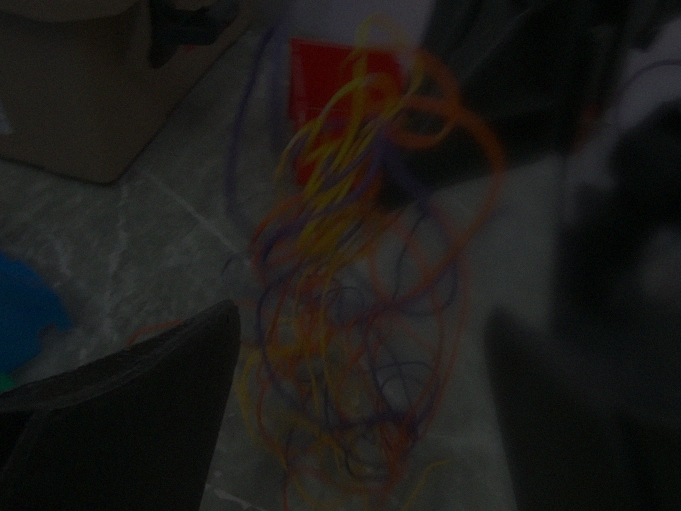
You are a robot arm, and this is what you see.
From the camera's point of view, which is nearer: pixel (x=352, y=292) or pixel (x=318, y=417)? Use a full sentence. Comparing pixel (x=352, y=292) and pixel (x=318, y=417), the smaller distance from the camera belongs to pixel (x=318, y=417).
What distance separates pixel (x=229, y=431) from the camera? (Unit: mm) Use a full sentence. From the look of it, pixel (x=229, y=431) is 295 millimeters from the camera.
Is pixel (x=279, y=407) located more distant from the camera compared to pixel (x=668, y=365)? no
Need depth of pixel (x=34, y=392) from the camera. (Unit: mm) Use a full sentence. From the lens, pixel (x=34, y=392) is about 81 millimeters away.
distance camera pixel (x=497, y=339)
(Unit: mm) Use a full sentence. The distance from the camera to pixel (x=497, y=339) is 129 millimeters.
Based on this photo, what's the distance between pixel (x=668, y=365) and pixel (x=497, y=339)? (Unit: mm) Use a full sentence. Going straight from pixel (x=668, y=365) to pixel (x=497, y=339) covers 348 millimeters.
